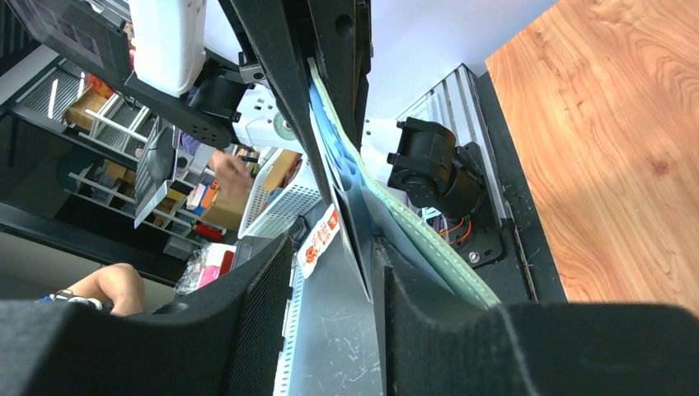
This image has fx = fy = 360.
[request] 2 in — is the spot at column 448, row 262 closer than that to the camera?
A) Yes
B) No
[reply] B)
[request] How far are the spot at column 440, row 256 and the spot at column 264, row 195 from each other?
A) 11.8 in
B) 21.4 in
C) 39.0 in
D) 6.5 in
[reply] C)
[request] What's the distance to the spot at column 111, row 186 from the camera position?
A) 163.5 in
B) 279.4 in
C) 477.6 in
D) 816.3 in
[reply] A)
